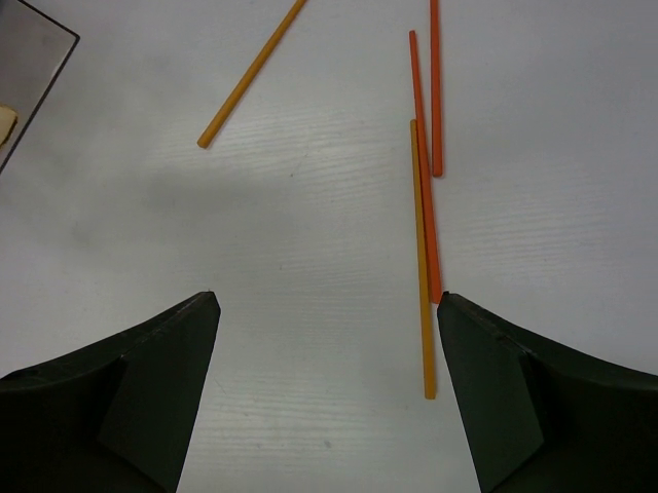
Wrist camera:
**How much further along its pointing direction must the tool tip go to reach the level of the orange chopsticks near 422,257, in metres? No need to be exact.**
about 0.09 metres

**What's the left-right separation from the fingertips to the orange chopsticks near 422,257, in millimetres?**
right: 64 millimetres

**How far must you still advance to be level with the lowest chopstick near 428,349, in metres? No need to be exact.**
about 0.04 metres

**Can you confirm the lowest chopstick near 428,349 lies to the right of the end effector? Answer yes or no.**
yes

